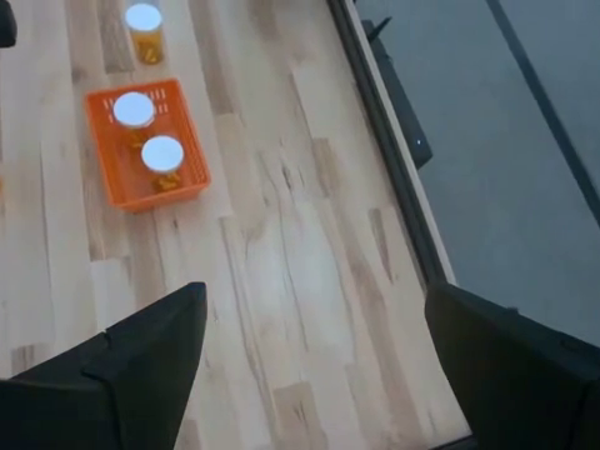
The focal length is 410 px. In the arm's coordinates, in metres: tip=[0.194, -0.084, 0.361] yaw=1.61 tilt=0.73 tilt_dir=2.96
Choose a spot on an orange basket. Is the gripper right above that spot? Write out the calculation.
Orange basket: at (136, 183)
Where the gripper would land: (225, 357)
Offset right in the image ≈ -0.119 m
Offset up in the image ≈ 0.207 m
Image right, in the arm's axes = (cos(yaw), sin(yaw)) = (cos(1.61), sin(1.61)) = (-0.039, 0.999)
Image up, in the arm's axes = (-sin(yaw), cos(yaw)) = (-0.999, -0.039)
Move = offset right * image right + offset up * image up = -0.119 * (-0.039, 0.999) + 0.207 * (-0.999, -0.039) = (-0.202, -0.127) m
New position = tip + move = (0.194, -0.084) + (-0.202, -0.127) = (-0.008, -0.211) m
Length of the move = sqrt((-0.202)^2 + (-0.127)^2) = 0.239 m
Lined up (within 0.02 m)? 0.239 >= 0.02, so no
